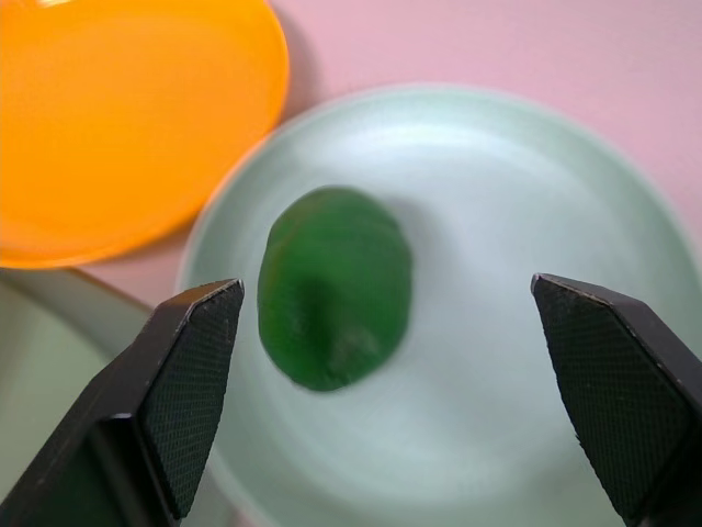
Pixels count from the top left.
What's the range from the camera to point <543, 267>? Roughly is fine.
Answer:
roughly 7 in
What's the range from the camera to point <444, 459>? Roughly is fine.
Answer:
roughly 6 in
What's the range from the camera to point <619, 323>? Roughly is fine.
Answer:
roughly 3 in
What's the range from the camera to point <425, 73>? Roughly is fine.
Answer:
roughly 9 in
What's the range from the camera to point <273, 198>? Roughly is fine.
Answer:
roughly 7 in
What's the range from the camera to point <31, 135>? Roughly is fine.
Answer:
roughly 9 in
